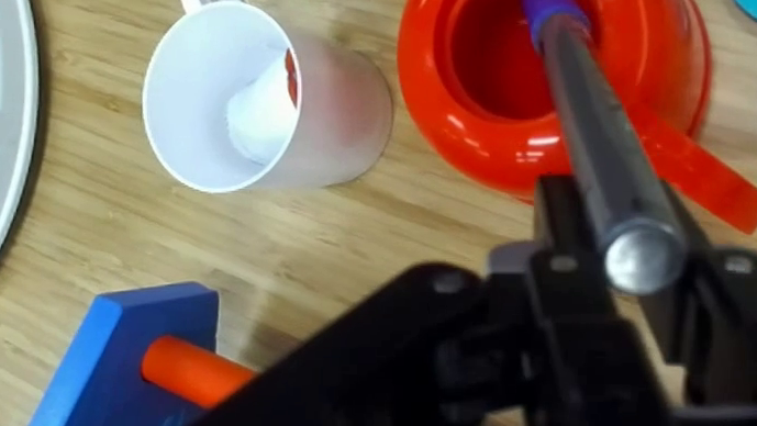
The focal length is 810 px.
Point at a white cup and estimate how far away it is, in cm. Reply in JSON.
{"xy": [241, 136], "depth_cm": 33.4}
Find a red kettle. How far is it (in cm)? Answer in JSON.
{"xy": [476, 92], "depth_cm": 27.4}
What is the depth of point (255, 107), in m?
0.34
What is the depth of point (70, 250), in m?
0.43
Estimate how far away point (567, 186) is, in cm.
16.1
